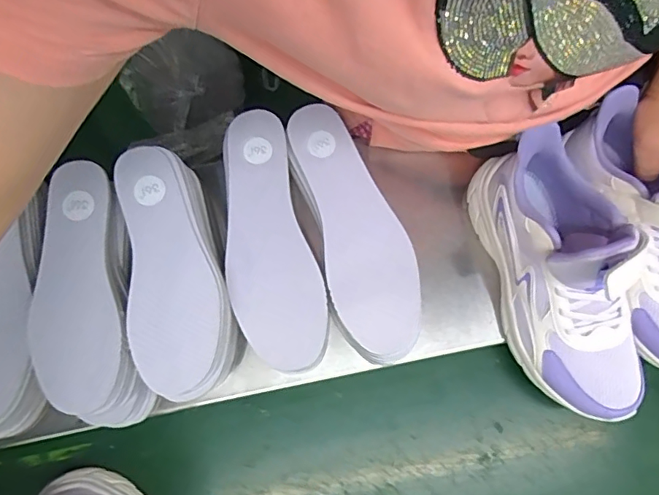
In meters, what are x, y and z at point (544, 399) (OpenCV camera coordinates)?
(0.207, 0.146, 0.466)

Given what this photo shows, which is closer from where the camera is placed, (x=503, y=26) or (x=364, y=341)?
(x=503, y=26)

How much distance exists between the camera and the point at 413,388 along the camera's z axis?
474 mm

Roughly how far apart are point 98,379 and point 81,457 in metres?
0.135

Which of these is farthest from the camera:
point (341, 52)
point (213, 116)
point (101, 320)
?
point (213, 116)

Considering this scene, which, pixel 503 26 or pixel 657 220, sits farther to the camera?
pixel 657 220

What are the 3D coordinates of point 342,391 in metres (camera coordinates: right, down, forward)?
(0.013, 0.139, 0.476)

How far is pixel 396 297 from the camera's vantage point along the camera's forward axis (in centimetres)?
43.5

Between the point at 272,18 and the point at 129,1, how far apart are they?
2.13 inches

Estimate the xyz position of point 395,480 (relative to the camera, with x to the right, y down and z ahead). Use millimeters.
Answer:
(63, 221, 465)

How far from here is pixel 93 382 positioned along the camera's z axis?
403 mm

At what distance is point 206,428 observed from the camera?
475 mm

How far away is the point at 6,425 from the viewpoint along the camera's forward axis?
420mm

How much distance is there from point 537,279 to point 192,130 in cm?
102.8

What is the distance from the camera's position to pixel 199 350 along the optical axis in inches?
15.66

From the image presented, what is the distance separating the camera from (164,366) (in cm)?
38.9

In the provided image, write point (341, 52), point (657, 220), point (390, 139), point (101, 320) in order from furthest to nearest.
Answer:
point (390, 139) > point (101, 320) > point (657, 220) > point (341, 52)

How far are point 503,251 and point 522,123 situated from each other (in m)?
0.129

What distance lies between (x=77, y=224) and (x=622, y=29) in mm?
423

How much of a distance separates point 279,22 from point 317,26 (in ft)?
0.054

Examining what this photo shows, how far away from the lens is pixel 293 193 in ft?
1.533

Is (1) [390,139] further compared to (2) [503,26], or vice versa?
(1) [390,139]

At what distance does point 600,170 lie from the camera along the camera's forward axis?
42.0cm
